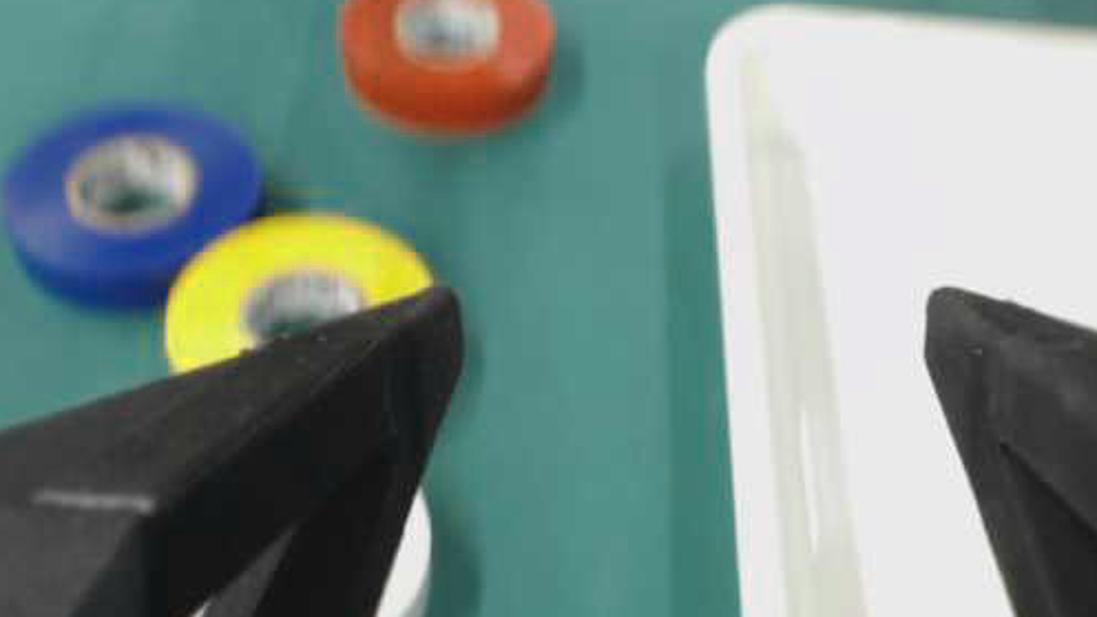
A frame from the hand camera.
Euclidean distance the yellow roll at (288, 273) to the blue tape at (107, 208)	6.7 cm
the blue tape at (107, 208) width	7.6 cm
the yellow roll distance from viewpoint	41.8 cm
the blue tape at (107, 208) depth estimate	43.9 cm
